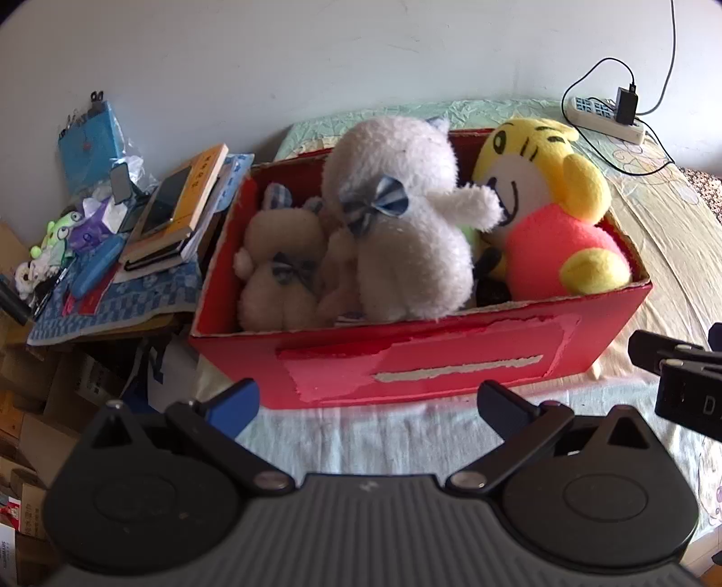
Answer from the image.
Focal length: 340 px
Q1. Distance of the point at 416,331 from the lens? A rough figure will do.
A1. About 17 centimetres.

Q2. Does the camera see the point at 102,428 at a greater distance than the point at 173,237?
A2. Nope.

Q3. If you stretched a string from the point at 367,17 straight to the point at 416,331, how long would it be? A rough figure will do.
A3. About 61 centimetres.

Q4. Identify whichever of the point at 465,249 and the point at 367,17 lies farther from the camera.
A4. The point at 367,17.

